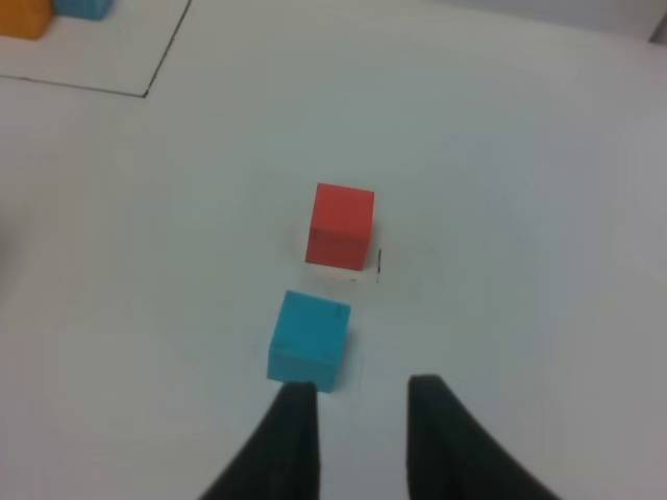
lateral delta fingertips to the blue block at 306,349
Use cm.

left 1.2 cm

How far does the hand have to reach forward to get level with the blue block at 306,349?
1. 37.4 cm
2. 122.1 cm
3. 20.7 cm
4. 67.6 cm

3.

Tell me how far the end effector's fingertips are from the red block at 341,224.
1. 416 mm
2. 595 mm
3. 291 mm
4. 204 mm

3.

